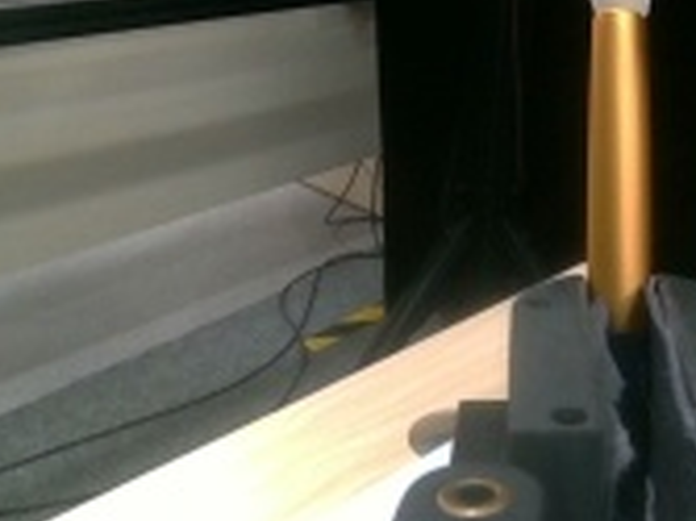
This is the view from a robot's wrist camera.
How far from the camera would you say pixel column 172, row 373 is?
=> 172 centimetres.
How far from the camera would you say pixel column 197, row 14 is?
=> 109 centimetres.
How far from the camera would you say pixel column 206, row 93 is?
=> 162 centimetres.
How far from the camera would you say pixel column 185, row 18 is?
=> 109 centimetres.
